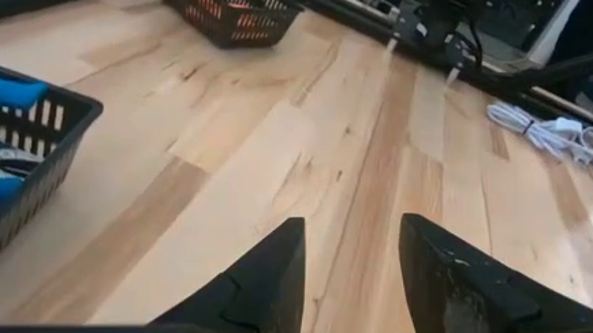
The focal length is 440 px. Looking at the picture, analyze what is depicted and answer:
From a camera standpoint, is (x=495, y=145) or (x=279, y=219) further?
(x=495, y=145)

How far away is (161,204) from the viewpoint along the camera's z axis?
27.8cm

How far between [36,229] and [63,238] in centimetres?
1.4

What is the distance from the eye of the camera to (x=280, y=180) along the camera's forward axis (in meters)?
0.336

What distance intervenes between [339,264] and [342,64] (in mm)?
340

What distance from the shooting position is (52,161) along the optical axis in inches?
8.19

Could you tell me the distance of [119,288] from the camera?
224 millimetres

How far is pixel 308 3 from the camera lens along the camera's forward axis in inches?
27.70

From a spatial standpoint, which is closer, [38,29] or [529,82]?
[38,29]

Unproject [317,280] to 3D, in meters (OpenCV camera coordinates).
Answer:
(0.013, 0.070, 0.271)

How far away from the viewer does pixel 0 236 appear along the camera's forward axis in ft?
0.653

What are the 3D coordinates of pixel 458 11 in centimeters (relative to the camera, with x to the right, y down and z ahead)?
(24.3, -23.2, 64.6)

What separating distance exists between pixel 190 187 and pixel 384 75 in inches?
14.64

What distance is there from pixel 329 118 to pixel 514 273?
37.2 cm

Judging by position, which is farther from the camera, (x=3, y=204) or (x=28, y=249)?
(x=28, y=249)

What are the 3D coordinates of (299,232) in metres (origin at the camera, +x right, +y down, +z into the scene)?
(0.001, 0.014, 0.094)

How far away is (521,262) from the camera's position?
14.09 inches

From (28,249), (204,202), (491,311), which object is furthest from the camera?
(204,202)

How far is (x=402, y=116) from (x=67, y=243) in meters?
0.373

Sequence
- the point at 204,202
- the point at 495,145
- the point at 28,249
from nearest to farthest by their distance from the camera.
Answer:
the point at 28,249
the point at 204,202
the point at 495,145

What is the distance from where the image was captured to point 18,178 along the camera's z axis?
0.226 metres

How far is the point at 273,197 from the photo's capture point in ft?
1.040

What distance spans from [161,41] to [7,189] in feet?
0.869
